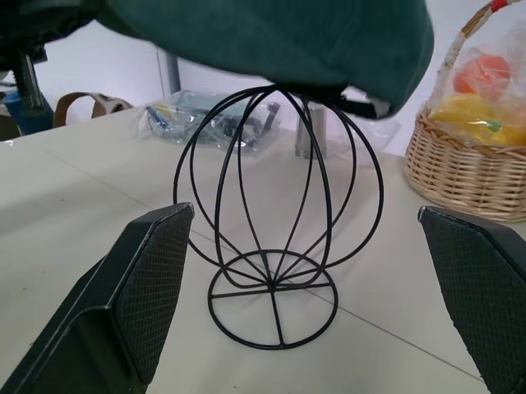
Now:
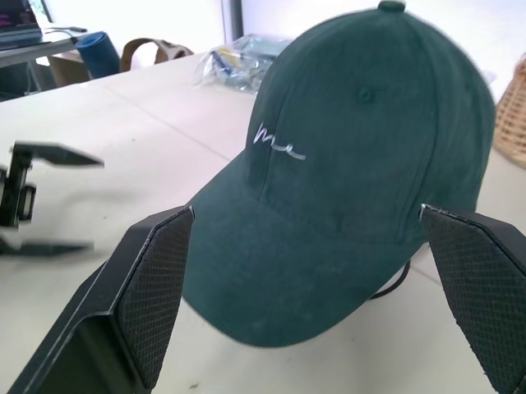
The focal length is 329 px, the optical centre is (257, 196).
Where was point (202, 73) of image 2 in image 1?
[138, 127]
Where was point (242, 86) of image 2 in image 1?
[177, 139]
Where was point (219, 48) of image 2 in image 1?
[154, 104]
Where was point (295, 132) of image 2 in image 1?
moved
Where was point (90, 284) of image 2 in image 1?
on the gripper
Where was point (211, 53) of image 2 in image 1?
[146, 109]
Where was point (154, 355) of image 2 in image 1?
on the gripper
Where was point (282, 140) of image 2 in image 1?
moved
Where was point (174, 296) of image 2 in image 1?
on the gripper
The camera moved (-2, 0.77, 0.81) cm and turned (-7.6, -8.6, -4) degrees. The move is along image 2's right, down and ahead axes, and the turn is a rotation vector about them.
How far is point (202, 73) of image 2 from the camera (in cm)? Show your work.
Same point in image 1: (138, 127)
Lens distortion: small
With the camera's turn undone = (138, 127) rotated by (7.6, 8.6, 4) degrees = (194, 77)
Disparity in x = 194 − 202 = -8 px, too small to triangulate
Estimated depth ≈ 70.7 cm
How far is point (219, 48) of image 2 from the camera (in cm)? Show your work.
Same point in image 1: (154, 104)
Lens distortion: small
With the camera's turn undone = (154, 104) rotated by (7.6, 8.6, 4) degrees = (211, 53)
Disparity in x = 211 − 219 = -8 px, too small to triangulate
Estimated depth ≈ 67.1 cm
